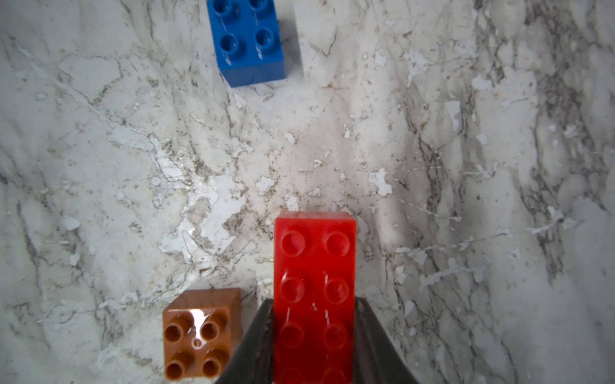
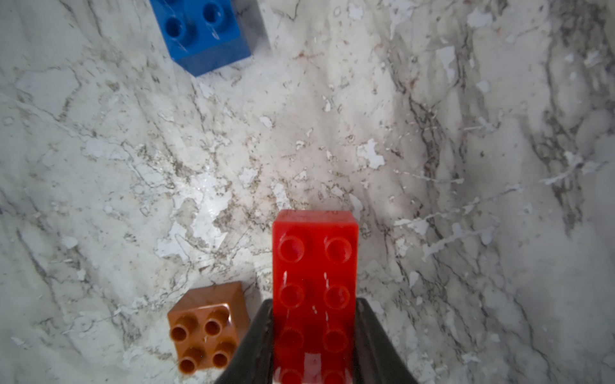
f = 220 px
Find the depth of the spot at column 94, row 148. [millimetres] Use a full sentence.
From where the picture was taken, the spot at column 94, row 148 is about 112mm away.

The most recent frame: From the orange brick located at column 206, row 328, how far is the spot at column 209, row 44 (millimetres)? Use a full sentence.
The segment joining the orange brick located at column 206, row 328 and the spot at column 209, row 44 has a length of 119mm.

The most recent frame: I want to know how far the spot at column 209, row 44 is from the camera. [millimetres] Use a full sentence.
The spot at column 209, row 44 appears at a camera distance of 90mm.

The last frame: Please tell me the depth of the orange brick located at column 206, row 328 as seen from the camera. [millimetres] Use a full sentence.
From where the picture was taken, the orange brick located at column 206, row 328 is about 101mm away.

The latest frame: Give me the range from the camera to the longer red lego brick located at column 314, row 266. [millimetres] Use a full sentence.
The longer red lego brick located at column 314, row 266 lies at roughly 73mm from the camera.

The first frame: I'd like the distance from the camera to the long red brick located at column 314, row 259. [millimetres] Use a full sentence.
The z-distance from the camera to the long red brick located at column 314, row 259 is 75mm.

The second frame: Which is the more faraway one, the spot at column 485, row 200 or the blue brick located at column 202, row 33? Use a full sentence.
Checking the spot at column 485, row 200 against the blue brick located at column 202, row 33, the farther from the camera turns out to be the spot at column 485, row 200.

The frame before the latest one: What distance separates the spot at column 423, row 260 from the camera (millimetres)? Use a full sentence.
The distance from the camera to the spot at column 423, row 260 is 129mm.

